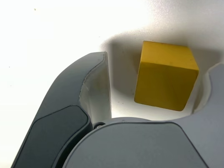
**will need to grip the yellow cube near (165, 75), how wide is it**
3.9 centimetres

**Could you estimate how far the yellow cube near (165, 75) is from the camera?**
11.4 centimetres

